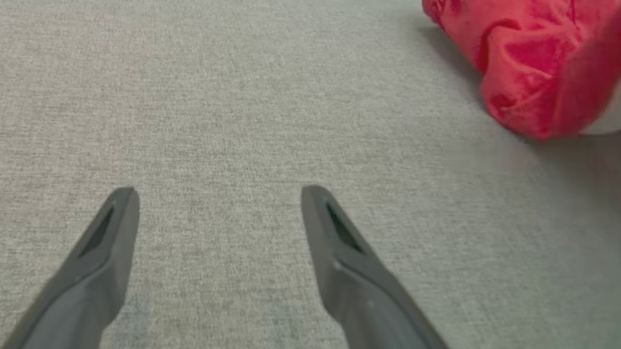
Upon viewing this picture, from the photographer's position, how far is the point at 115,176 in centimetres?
15.1

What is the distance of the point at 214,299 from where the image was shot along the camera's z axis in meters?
0.136

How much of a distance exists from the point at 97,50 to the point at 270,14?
12.3 cm

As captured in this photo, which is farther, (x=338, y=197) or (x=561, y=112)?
(x=561, y=112)

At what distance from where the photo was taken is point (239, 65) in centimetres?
22.0

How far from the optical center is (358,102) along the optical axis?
0.227 metres

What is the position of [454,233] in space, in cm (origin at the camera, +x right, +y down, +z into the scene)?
(5.7, 2.4, 18.6)

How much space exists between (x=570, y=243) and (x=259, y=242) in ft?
0.462

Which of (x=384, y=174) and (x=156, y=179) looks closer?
(x=156, y=179)

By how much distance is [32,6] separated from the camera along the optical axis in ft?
0.694

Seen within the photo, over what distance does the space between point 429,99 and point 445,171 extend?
0.189 feet

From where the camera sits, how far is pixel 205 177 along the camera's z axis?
0.164 m

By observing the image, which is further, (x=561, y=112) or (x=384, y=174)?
(x=561, y=112)

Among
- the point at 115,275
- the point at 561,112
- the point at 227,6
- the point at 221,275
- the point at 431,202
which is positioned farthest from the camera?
the point at 227,6

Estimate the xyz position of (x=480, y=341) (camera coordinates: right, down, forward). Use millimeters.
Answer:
(57, 57, 161)

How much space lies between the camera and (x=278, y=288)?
0.479ft

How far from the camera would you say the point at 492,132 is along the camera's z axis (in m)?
0.245

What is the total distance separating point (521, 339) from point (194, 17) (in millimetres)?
228

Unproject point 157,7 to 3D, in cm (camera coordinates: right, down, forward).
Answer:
(-9.7, -10.7, 24.6)

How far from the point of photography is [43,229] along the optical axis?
129mm

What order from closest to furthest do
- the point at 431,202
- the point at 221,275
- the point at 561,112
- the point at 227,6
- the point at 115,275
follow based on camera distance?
the point at 115,275, the point at 221,275, the point at 431,202, the point at 561,112, the point at 227,6

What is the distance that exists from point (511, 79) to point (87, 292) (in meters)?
0.238

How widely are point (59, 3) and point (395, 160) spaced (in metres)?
0.213
